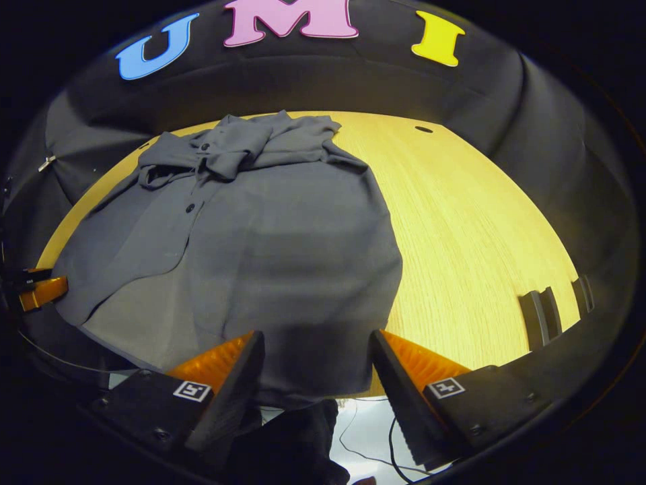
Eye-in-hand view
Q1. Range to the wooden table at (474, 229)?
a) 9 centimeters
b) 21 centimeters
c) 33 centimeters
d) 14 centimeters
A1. b

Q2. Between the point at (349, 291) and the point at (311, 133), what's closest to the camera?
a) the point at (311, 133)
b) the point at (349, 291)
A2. b

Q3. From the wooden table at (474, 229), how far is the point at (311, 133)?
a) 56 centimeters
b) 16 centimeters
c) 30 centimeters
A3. c

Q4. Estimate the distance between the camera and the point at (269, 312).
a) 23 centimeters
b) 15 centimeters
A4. b

